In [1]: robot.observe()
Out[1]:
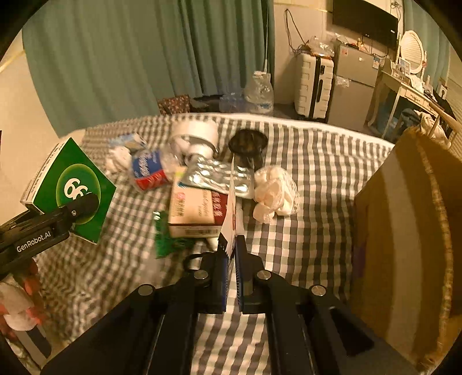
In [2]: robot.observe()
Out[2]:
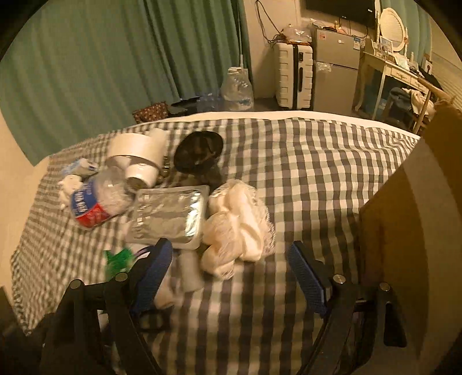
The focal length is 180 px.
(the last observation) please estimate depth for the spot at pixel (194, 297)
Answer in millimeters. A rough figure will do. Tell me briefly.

135 mm.

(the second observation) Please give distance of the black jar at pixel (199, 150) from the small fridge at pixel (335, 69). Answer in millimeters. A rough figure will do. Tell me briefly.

That's roughly 1407 mm.

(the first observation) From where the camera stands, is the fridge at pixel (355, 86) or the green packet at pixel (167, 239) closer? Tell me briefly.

The green packet sits closer.

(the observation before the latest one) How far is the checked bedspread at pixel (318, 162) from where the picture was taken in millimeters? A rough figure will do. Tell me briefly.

Roughly 264 mm.

